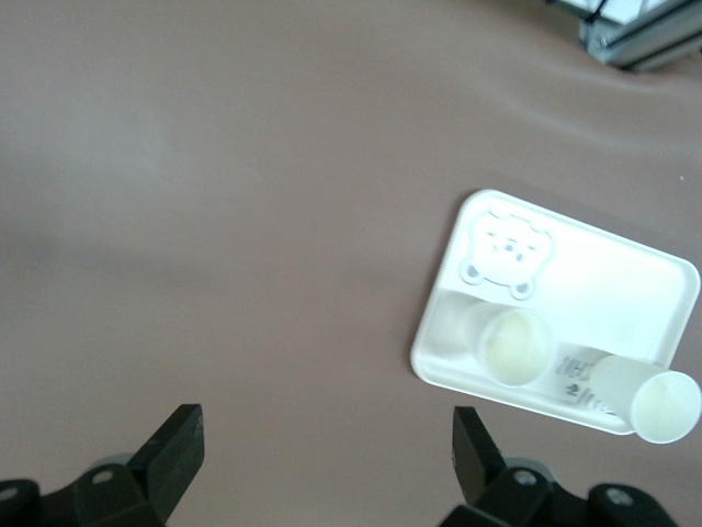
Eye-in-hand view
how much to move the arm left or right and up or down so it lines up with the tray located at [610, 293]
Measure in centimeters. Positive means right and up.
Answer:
[30.5, 0.4]
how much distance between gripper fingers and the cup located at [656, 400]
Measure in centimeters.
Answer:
41.8
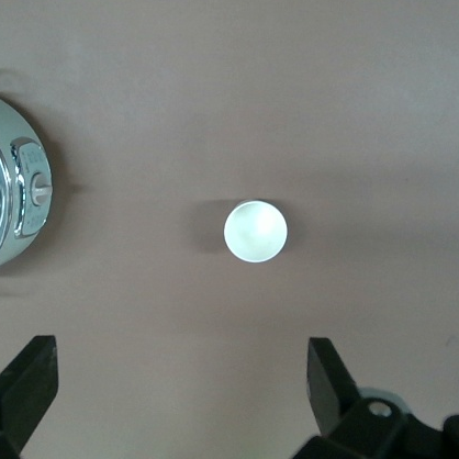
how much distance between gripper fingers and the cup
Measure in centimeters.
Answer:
38.2
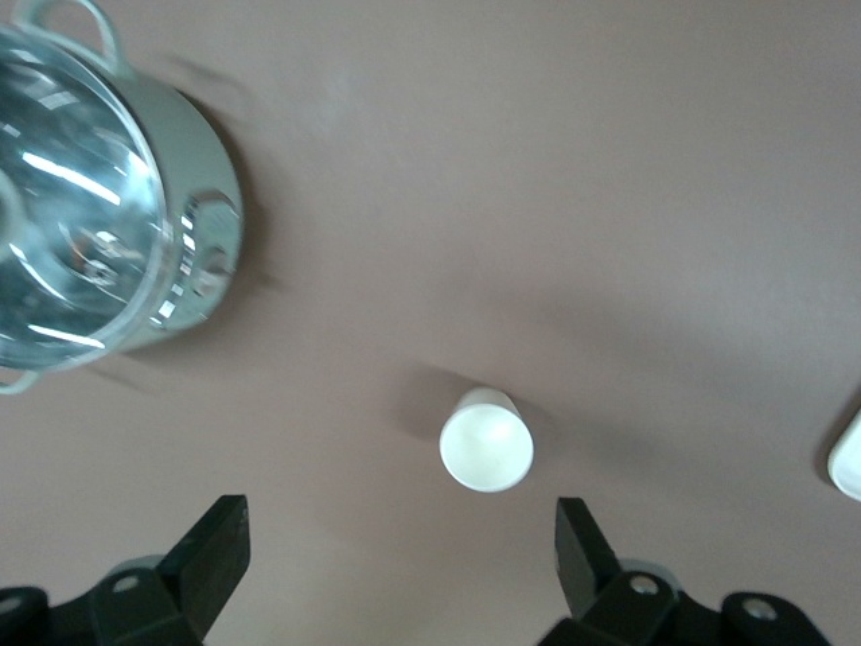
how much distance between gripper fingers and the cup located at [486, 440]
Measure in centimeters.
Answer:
29.4
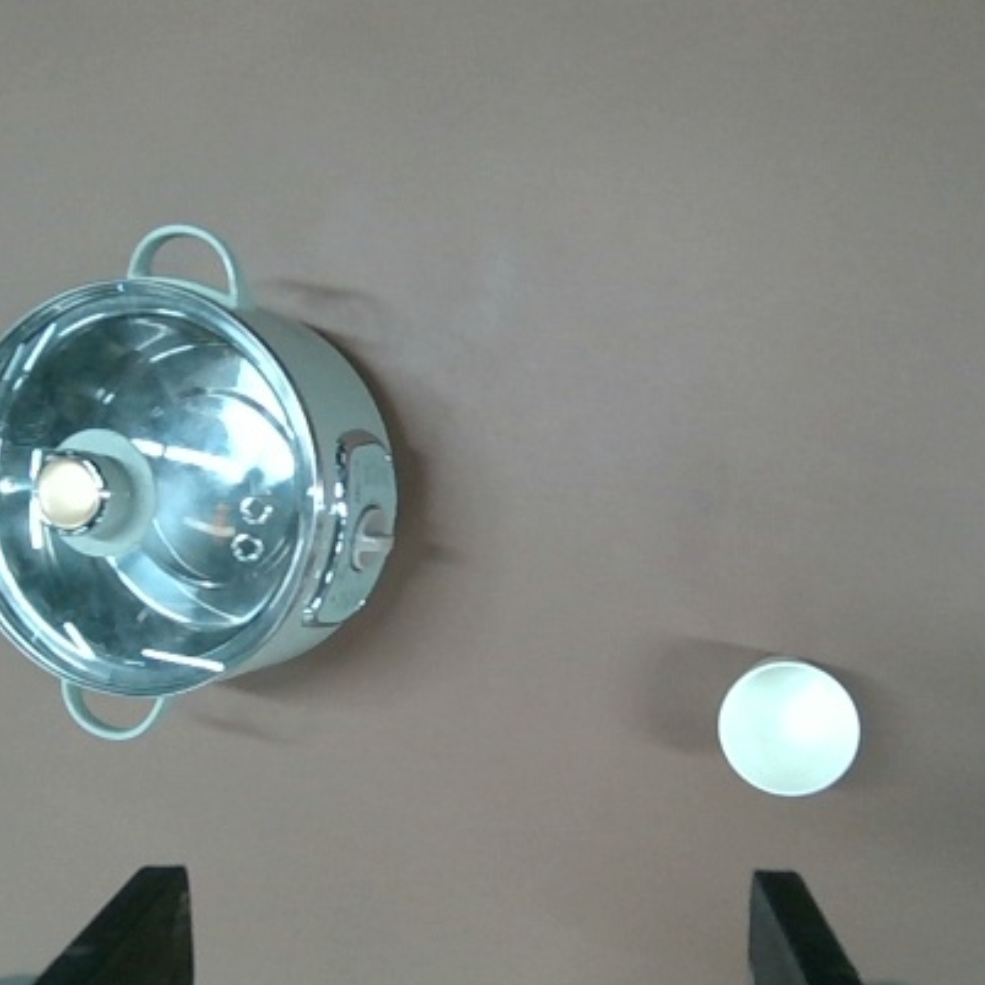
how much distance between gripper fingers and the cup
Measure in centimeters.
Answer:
41.9
